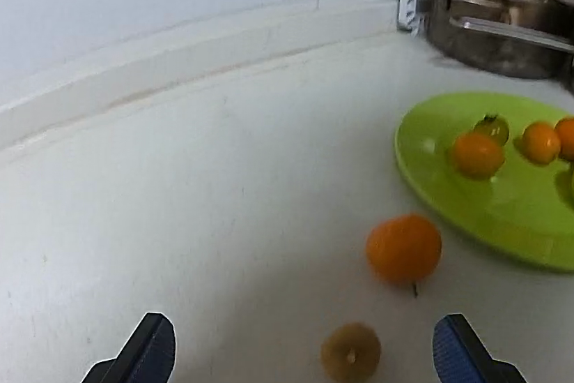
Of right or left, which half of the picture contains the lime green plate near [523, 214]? Right.
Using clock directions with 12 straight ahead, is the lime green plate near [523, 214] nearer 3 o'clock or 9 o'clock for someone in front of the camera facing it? 9 o'clock.
